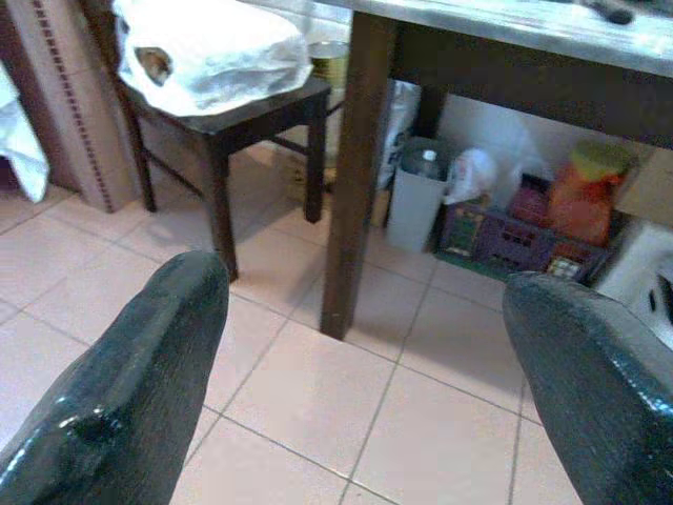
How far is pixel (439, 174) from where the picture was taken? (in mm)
Relative to the camera, pixel (439, 174) sits at a depth of 1113mm.

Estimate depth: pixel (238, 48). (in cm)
Pixel (238, 48) lies at roughly 85.0cm from the camera.

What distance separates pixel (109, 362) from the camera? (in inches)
Pixel (109, 362) is at a depth of 2.4in.

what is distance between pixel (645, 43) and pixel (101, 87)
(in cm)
Between pixel (645, 43) and pixel (101, 87), the distance is 109.3cm.

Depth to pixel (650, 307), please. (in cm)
Seen from the camera, pixel (650, 307) lies at a depth of 92.3cm.

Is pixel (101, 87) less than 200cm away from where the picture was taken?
Yes

